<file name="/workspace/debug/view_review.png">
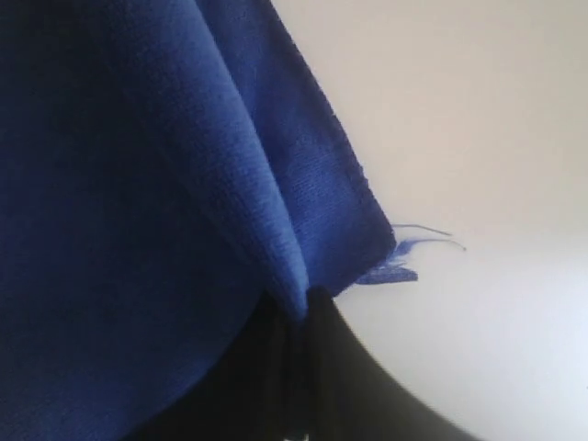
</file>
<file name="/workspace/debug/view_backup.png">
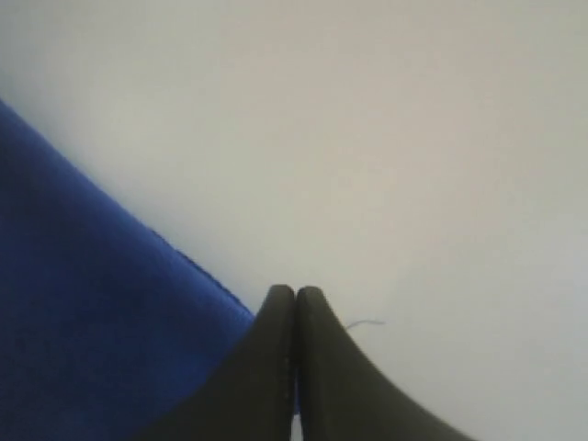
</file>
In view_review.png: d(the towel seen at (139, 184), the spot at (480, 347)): 13.8 cm
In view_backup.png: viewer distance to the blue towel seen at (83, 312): 15.8 cm
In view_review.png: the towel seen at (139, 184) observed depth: 14.0 cm
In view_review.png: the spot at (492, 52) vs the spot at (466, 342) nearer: the spot at (466, 342)
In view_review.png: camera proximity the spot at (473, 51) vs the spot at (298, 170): the spot at (298, 170)
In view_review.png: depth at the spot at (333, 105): 16.8 cm
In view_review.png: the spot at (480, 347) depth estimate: 17.5 cm
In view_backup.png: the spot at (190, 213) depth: 17.6 cm
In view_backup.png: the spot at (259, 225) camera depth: 17.6 cm
